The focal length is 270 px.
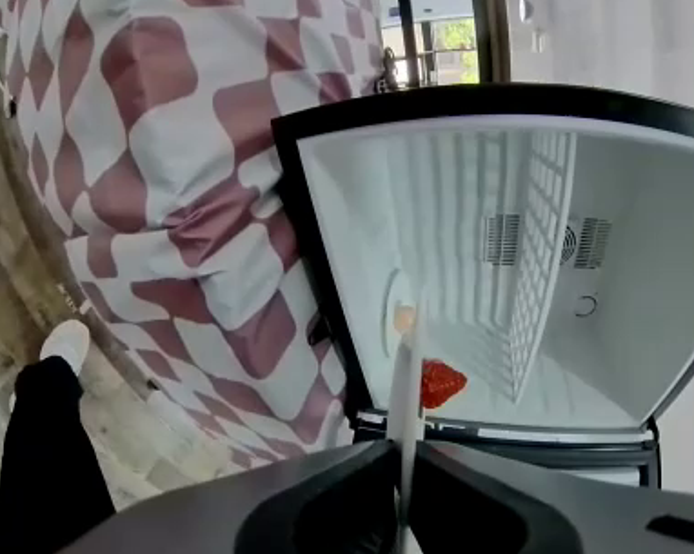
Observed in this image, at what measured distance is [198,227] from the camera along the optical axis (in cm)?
19.8

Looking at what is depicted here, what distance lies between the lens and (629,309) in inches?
10.91

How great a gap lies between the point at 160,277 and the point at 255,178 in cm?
11.2

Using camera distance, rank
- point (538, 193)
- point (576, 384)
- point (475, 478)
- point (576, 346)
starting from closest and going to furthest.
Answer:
point (475, 478) < point (538, 193) < point (576, 384) < point (576, 346)

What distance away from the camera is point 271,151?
0.833 feet

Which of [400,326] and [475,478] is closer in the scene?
[475,478]

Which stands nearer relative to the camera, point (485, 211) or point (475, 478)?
point (475, 478)

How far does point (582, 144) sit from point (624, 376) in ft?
1.162

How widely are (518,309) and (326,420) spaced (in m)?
0.335

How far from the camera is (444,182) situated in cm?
38.2

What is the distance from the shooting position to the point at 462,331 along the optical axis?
47.5 cm

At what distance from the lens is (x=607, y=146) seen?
25.6 cm

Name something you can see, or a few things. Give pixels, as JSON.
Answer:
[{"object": "strawberry", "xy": [442, 382]}, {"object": "plate", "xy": [406, 396]}]

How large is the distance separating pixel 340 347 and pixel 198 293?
19.3 cm

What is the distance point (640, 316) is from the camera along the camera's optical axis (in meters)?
0.248

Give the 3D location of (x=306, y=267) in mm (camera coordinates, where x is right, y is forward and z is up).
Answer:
(-47, 318, 11)

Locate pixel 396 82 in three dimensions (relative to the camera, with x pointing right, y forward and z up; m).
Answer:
(0.100, 0.582, 0.463)

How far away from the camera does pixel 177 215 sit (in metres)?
0.187
